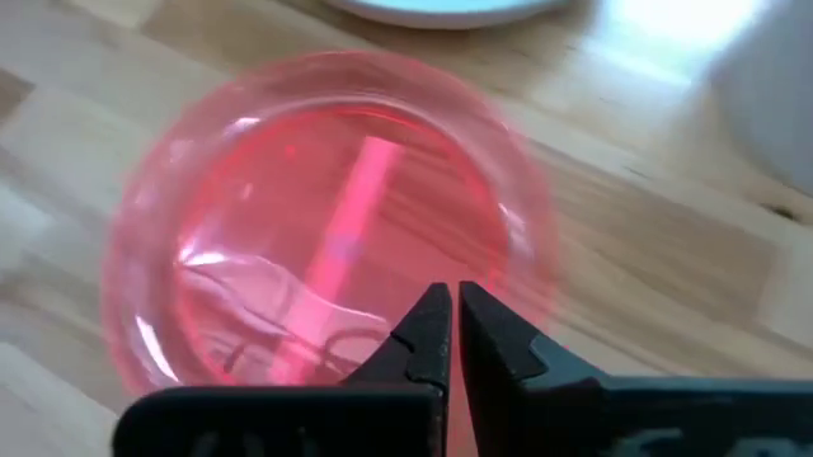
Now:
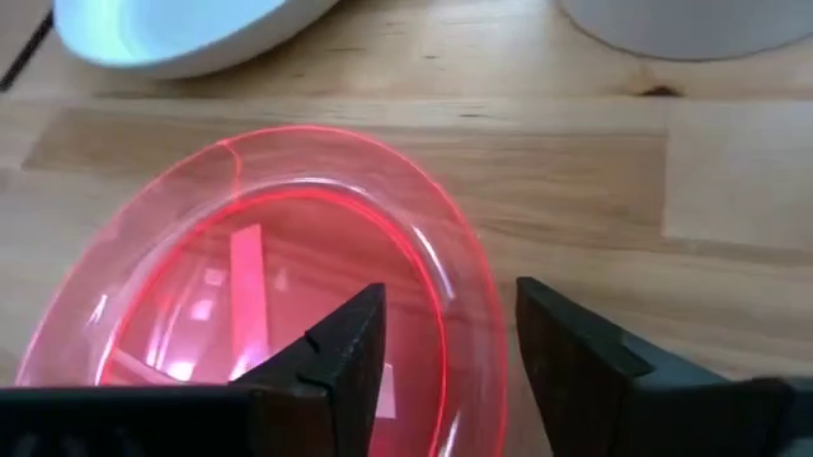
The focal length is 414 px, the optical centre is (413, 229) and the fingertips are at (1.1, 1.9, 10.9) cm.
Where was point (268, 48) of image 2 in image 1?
[466, 28]
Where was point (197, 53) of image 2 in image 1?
[398, 10]
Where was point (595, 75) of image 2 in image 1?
[734, 176]
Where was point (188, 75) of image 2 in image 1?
[372, 18]
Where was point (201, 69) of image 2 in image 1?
[385, 19]
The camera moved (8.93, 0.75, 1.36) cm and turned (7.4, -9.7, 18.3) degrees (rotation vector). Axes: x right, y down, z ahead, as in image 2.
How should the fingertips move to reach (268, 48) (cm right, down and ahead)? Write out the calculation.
Same point in image 1: (466, 28)
Lens distortion: small
With the camera's turn undone = (466, 28) rotated by (-7.4, 9.7, -18.3) degrees = (477, 69)
Parallax in x = 477 − 268 = 209 px
Pixels from centre = 477 − 413 = 64 px
Depth = (focal length × move right − pixels from centre × move ahead) / parallax = (414 × 8.93 − 64 × 1.36) / 209 = (3697.02 − 87.04) / 209 = 3609.98 / 209 = 17.3 cm
Right of the camera = (x − centre x) × depth / focal length = (268 − 413) × 17.3 / 414 = -6.1 cm
Down from the camera = (y − centre y) × depth / focal length = (48 − 229) × 17.3 / 414 = -7.6 cm
Offset = (right, down, depth) − fingertips = (-6.1, -7.6, 17.3) − (1.1, 1.9, 10.9) = (-7.2, -9.5, 6.4) cm
Is that point where the fingertips would close? no
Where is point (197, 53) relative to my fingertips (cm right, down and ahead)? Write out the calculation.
Same point in image 1: (398, 10)
Lens distortion: small
With the camera's turn undone = (398, 10) rotated by (-7.4, 9.7, -18.3) degrees = (410, 78)
Parallax in x = 410 − 197 = 213 px
Pixels from centre = 410 − 413 = -3 px
Depth = (focal length × move right − pixels from centre × move ahead) / parallax = (414 × 8.93 − (-3) × 1.36) / 213 = (3697.02 − (-4.08)) / 213 = 3701.1 / 213 = 17.4 cm
Right of the camera ≈ -9.2 cm
Down from the camera ≈ -7.5 cm
Offset = (right, down, depth) − fingertips = (-9.2, -7.5, 17.4) − (1.1, 1.9, 10.9) = (-10.3, -9.4, 6.5) cm
Is that point where the fingertips would close? no
